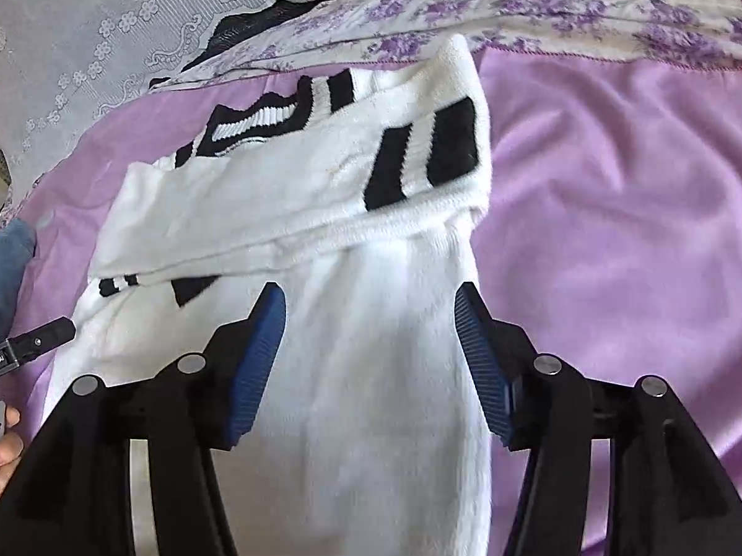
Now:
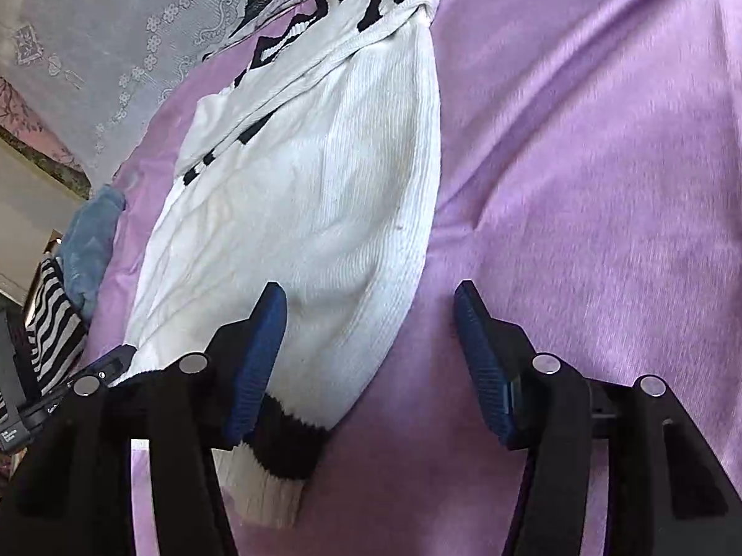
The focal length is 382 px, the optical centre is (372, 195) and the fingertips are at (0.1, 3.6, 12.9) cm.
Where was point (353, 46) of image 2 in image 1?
[357, 237]
